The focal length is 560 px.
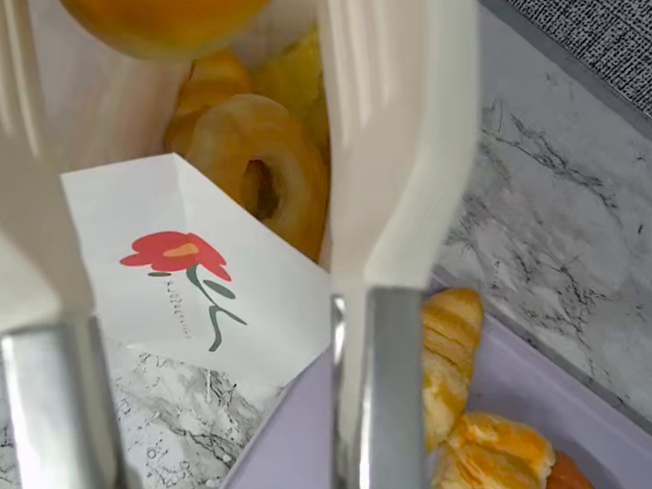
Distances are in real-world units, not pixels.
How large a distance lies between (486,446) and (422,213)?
0.317 m

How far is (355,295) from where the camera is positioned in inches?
2.65

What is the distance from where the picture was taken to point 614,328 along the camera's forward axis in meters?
0.427

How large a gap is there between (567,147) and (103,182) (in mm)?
414

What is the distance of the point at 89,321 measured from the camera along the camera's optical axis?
58 millimetres

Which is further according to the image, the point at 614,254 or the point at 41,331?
the point at 614,254

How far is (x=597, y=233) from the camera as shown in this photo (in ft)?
1.463

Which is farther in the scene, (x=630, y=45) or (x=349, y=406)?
(x=630, y=45)

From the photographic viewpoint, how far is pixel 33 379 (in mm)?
53

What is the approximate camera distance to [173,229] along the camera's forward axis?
6.36 inches

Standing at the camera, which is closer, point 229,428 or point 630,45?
point 229,428

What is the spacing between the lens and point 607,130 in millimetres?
472

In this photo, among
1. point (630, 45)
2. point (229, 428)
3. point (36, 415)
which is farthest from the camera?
point (630, 45)

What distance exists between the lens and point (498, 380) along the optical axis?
15.70 inches

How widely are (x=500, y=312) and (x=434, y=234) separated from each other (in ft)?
1.215

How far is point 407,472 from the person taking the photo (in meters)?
0.065

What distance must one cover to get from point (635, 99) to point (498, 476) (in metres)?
0.335

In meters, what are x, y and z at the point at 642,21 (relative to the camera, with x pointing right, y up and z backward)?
(0.241, 0.164, -0.459)

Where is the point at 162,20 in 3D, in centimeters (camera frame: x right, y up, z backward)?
(-2.9, 3.7, -9.4)

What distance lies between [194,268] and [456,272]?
10.32 inches

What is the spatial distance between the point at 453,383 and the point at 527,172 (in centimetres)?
18.3

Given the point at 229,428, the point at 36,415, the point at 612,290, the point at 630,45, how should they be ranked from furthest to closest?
the point at 630,45 > the point at 612,290 > the point at 229,428 > the point at 36,415

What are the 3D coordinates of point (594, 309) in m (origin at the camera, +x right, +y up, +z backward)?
(0.188, -0.042, -0.429)
